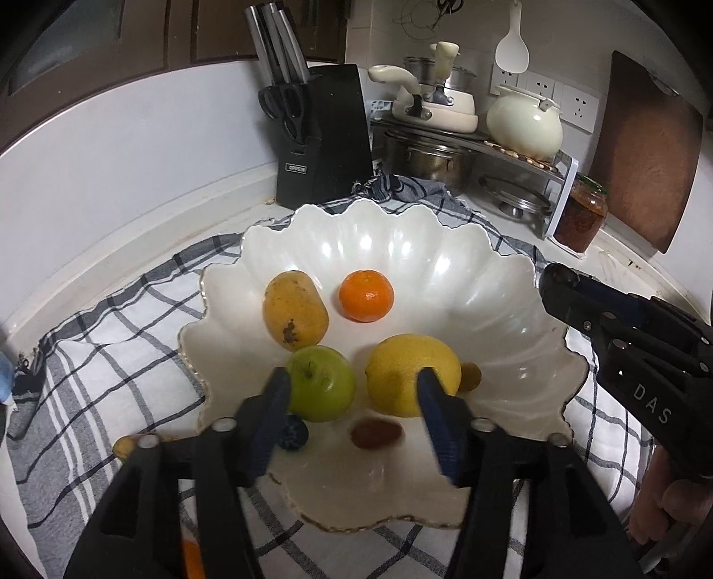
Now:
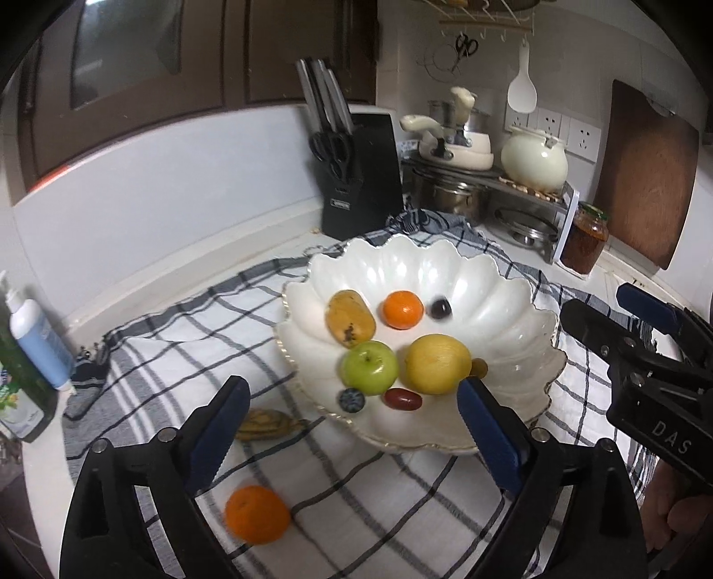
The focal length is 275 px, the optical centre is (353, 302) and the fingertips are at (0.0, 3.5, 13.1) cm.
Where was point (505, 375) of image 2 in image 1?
[506, 384]
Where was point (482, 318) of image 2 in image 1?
[471, 305]
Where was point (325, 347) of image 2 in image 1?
[259, 351]
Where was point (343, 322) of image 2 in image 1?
[281, 317]
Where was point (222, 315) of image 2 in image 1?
[152, 308]
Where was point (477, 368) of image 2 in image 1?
[467, 377]
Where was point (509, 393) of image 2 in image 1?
[512, 410]
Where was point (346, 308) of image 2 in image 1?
[287, 297]
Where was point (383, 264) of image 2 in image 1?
[342, 236]
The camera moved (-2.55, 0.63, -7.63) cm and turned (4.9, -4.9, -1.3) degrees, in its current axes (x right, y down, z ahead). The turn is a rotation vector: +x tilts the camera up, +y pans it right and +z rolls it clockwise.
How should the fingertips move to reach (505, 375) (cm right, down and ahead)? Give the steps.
In image 1: (506, 384)
Lens distortion: large, but it has little effect on this depth
Corrected for the turn = (506, 384) rotated by (-4.9, 4.9, 1.3) degrees = (542, 420)
Parallax in y = 420 − 375 = 45 px
Pixels from centre = 420 − 302 = 118 px
Depth = (focal length × move down − pixels from centre × move ahead) / parallax = (275 × 0.63 − 118 × (-7.63)) / 45 = (173.25 − (-900.34)) / 45 = 1073.59 / 45 = 23.9 cm
Right of the camera ≈ 15.3 cm
Down from the camera ≈ 7.3 cm
From the fingertips = (right, down, depth) − fingertips = (15.3, 7.3, 23.9) − (0.0, 3.5, 13.1) = (15.3, 3.8, 10.8) cm
If I closed now, would that point be between the fingertips? no
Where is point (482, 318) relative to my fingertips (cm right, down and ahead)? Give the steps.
In image 1: (471, 305)
Lens distortion: too large to triangulate
Depth ≈ 31.6 cm
Right of the camera ≈ 16.1 cm
Down from the camera ≈ 2.0 cm
From the fingertips = (right, down, depth) − fingertips = (16.1, 2.0, 31.6) − (0.0, 3.5, 13.1) = (16.1, -1.5, 18.5) cm
If I closed now, would that point be between the fingertips? no
